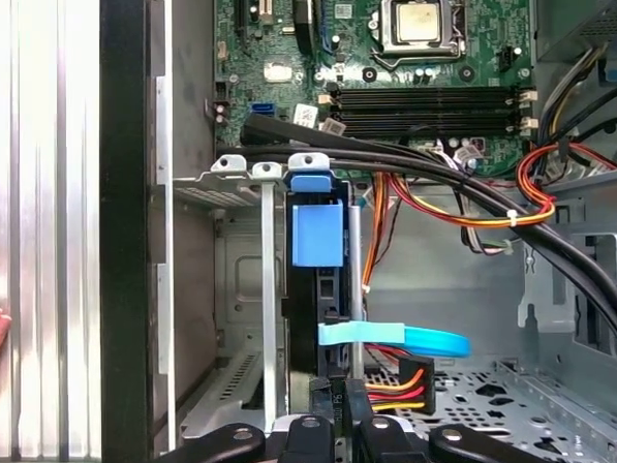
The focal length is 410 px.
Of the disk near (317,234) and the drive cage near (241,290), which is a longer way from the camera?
It's the drive cage.
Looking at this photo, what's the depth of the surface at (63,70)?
Somewhere near 34.0 cm.
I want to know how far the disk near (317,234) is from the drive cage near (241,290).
Close to 17.1 cm.
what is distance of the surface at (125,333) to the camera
It's 15.8 cm away.
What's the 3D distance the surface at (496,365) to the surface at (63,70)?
Approximately 42.1 cm.
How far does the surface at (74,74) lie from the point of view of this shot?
Roughly 34.0 cm.
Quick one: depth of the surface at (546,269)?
26.5 cm from the camera.
